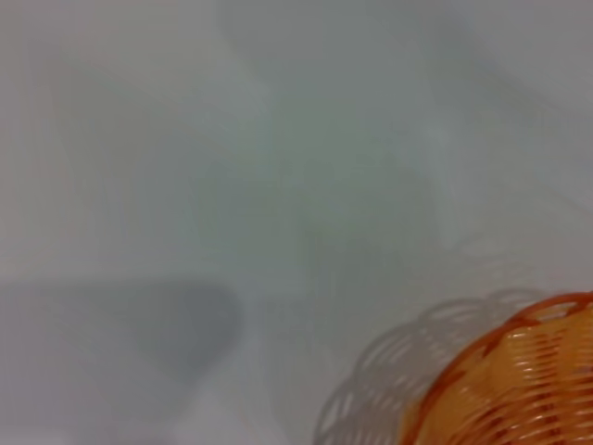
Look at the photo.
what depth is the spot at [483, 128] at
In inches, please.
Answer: approximately 10.1 in
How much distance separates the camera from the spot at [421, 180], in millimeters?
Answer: approximately 243 mm
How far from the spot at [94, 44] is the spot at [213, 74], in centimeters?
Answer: approximately 5.0 cm
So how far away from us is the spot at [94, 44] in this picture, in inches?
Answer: approximately 9.4 in
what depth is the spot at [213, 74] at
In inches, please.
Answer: approximately 9.6 in
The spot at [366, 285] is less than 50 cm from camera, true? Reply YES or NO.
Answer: YES
